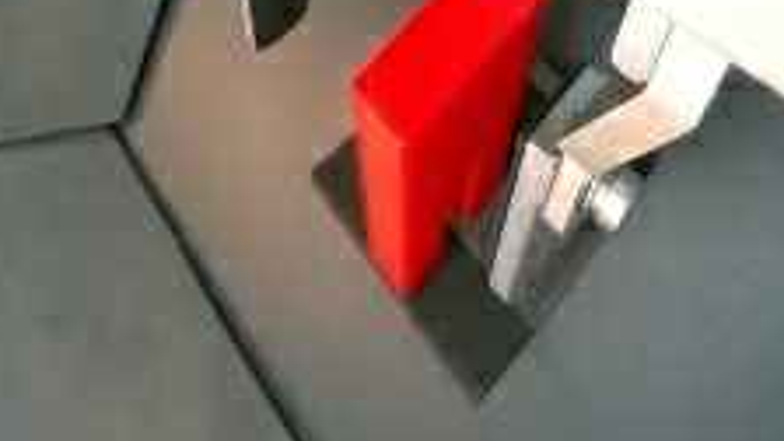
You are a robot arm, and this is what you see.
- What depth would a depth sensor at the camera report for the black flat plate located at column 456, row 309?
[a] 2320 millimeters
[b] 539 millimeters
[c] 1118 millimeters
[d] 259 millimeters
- [d]
